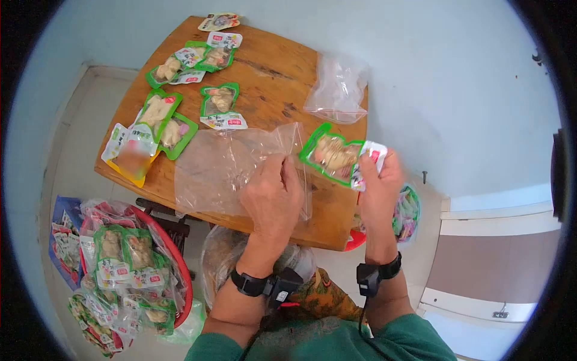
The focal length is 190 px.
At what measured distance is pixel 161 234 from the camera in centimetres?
33.1

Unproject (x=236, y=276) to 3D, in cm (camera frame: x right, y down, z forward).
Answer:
(-7.5, 15.6, 25.0)

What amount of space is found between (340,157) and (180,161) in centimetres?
27.0

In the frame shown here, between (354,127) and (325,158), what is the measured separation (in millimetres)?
204

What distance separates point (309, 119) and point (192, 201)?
0.280 m

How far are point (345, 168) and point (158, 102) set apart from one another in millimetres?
361

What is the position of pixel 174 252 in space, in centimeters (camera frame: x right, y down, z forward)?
(-25.0, 17.4, 33.9)

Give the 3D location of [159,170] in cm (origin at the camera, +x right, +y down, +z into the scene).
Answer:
(-22.9, -1.0, 28.2)

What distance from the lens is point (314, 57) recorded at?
0.412m

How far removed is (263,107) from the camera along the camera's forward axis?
35.5cm

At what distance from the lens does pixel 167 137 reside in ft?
0.910

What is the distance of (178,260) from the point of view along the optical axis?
0.340 m

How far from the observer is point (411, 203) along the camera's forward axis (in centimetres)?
88.8

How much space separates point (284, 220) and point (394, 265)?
22.1cm

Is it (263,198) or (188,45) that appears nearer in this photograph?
(263,198)

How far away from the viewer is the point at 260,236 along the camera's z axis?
246mm

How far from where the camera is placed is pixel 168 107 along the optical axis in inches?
10.98

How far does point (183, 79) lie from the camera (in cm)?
29.5

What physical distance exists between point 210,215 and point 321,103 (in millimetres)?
317
